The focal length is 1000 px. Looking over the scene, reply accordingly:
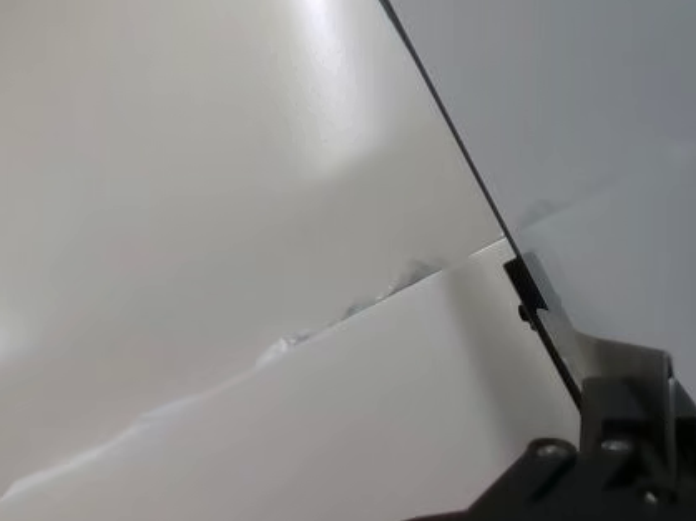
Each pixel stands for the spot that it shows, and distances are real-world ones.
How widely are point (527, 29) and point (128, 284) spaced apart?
0.982 meters

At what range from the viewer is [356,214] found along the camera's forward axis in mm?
1396

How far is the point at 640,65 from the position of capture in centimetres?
40.9

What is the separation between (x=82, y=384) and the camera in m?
1.401

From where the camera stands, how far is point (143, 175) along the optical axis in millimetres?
1468

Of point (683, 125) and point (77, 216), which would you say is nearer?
point (683, 125)

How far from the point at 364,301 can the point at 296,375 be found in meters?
0.162

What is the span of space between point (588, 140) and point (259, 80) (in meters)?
1.000

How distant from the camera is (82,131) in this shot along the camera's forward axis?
1.505 meters

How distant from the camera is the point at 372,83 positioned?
144.6 cm

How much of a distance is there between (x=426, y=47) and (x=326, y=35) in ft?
2.032

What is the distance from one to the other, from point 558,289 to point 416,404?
380 millimetres

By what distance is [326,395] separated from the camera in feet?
3.875

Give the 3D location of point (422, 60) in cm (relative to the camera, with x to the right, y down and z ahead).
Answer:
(7.0, -18.8, 94.1)

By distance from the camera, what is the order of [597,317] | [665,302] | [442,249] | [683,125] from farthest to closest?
1. [442,249]
2. [597,317]
3. [665,302]
4. [683,125]

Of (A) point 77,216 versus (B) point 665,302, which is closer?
(B) point 665,302

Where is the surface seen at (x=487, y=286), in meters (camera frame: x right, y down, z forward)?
(0.162, 0.030, 1.165)

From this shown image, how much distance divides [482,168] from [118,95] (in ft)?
2.560

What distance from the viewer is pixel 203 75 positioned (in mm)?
1495

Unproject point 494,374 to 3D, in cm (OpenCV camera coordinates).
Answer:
(16.7, 13.0, 114.8)

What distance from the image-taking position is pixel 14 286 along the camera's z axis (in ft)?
4.785

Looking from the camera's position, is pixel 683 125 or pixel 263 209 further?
pixel 263 209

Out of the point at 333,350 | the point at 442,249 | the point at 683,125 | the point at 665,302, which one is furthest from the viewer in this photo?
the point at 442,249
